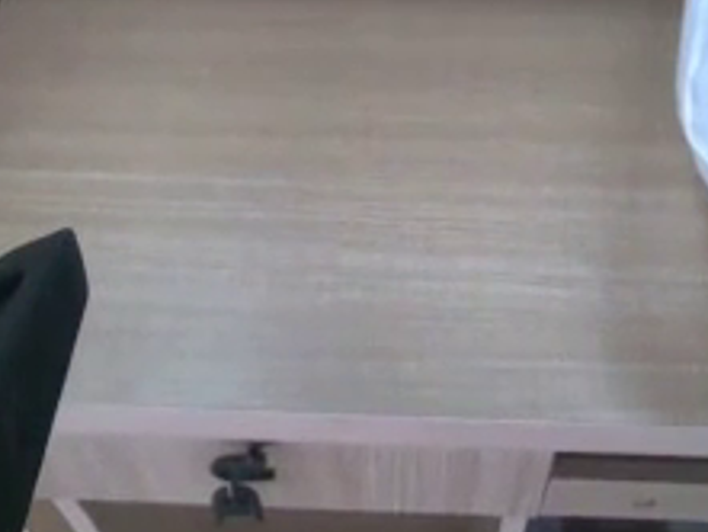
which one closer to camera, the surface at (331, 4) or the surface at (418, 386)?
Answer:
The surface at (418, 386), by the look of it.
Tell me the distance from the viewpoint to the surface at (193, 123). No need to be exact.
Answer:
About 557 mm.
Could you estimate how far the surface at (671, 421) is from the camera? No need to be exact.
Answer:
Looks like 452 mm.
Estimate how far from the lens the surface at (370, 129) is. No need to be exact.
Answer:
Approximately 554 mm.
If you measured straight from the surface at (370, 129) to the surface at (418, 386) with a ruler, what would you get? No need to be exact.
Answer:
About 152 mm, straight-line.
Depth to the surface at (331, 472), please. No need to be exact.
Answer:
About 533 mm.
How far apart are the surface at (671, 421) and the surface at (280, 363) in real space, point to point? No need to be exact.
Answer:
~171 mm
